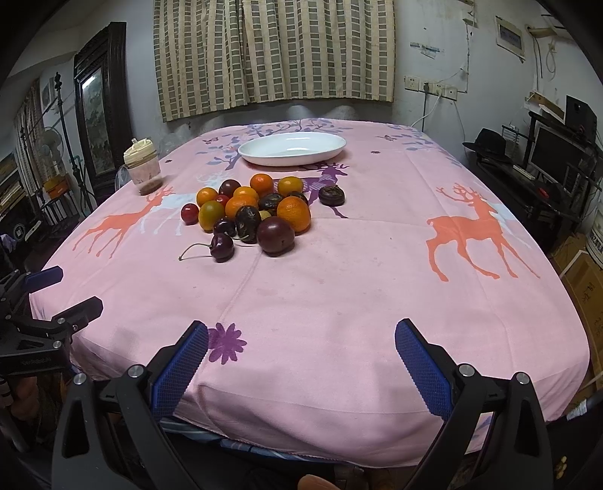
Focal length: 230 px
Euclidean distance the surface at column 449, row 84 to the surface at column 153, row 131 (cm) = 201
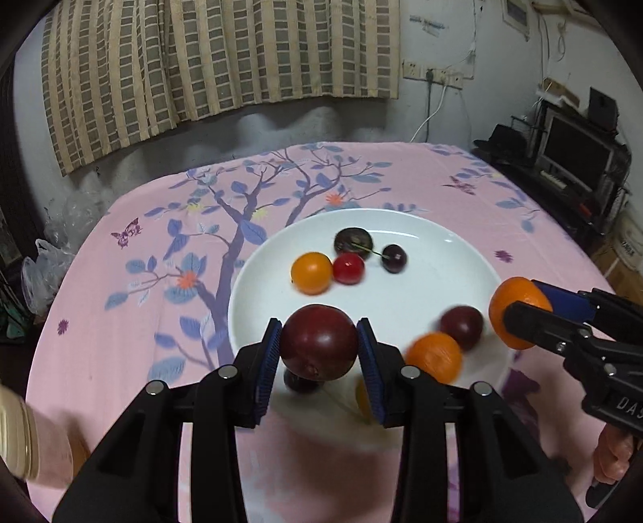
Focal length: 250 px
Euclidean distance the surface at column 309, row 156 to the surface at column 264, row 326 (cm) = 36
